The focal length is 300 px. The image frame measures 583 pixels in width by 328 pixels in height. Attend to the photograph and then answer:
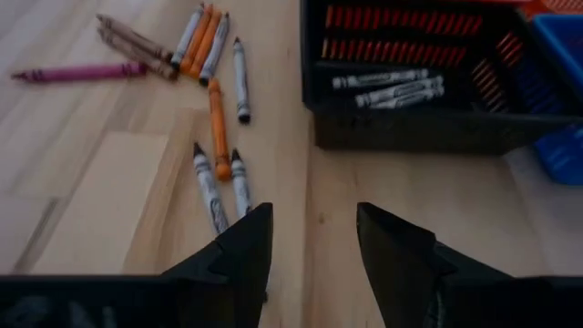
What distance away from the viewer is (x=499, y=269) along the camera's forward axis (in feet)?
0.535

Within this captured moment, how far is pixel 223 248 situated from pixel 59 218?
5.86 inches

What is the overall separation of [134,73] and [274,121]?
116 mm

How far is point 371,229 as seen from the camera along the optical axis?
0.297 feet

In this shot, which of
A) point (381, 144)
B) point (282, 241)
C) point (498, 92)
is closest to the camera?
point (282, 241)

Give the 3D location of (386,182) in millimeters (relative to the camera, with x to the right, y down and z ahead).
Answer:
(59, 10, 188)

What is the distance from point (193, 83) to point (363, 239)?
18.5cm

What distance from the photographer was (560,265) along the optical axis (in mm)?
166

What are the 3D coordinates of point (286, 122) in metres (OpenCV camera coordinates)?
(-0.005, -0.031, 0.210)

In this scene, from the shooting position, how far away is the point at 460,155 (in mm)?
203

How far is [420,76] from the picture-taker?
23.3cm

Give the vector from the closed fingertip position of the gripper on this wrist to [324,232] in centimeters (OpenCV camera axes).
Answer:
(0.8, 1.9, 5.9)

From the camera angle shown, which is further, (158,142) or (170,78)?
(170,78)

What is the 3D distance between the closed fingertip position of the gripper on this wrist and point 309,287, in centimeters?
6.1

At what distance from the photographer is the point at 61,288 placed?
0.108 ft

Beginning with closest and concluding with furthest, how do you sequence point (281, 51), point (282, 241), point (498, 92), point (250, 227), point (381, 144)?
point (250, 227), point (282, 241), point (381, 144), point (498, 92), point (281, 51)

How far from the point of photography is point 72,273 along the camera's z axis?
153mm

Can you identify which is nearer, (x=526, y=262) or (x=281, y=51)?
(x=526, y=262)

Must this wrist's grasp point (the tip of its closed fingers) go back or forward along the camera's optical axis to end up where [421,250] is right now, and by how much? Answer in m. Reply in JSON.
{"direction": "back", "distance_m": 0.041}

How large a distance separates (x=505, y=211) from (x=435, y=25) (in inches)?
5.53

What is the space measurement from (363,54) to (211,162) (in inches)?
5.77

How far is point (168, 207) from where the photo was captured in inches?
6.72

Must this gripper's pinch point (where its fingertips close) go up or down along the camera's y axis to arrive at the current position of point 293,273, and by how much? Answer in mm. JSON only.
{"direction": "down", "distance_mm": 37}

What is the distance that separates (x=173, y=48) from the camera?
0.246m

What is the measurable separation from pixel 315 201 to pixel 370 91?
104 millimetres

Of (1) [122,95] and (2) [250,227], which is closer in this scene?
(2) [250,227]

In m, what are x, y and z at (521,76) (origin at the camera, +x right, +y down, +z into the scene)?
(0.152, -0.060, 0.194)
